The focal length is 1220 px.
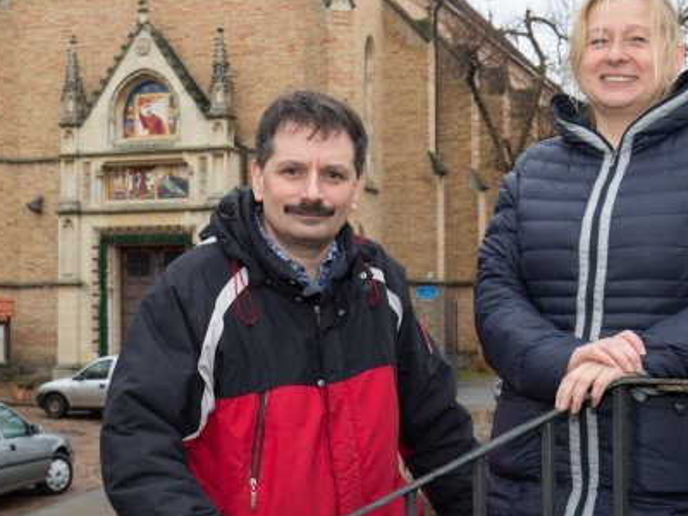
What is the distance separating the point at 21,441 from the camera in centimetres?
1515

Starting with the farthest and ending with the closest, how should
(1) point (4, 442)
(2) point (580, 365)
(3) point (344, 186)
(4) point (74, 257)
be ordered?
1. (4) point (74, 257)
2. (1) point (4, 442)
3. (3) point (344, 186)
4. (2) point (580, 365)

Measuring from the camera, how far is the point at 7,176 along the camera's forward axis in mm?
31560

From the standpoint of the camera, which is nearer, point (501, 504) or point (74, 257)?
point (501, 504)

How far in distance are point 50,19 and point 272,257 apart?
2999cm

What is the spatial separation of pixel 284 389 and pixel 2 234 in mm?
29860

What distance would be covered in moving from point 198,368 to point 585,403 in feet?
2.95

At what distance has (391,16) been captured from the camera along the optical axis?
110 ft

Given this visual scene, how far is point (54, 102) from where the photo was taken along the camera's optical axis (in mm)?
31385

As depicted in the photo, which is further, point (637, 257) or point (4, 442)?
point (4, 442)

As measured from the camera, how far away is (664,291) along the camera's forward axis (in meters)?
2.76

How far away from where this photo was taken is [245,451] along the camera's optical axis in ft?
9.60

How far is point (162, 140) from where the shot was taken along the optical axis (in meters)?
29.8

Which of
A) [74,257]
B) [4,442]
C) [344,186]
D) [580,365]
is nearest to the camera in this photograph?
[580,365]

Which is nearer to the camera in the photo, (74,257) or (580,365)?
(580,365)

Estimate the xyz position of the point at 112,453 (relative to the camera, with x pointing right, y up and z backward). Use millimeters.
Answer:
(-530, -447, -2786)

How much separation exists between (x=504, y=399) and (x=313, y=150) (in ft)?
2.54

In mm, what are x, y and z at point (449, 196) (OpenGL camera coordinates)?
(2980, 1724, -34600)

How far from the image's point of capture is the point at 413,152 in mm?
33403

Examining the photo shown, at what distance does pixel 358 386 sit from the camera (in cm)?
303

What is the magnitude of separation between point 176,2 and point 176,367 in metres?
28.7

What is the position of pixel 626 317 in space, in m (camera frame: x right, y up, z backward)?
(0.64, -0.13, -2.79)

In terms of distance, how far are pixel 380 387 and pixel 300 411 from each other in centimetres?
26
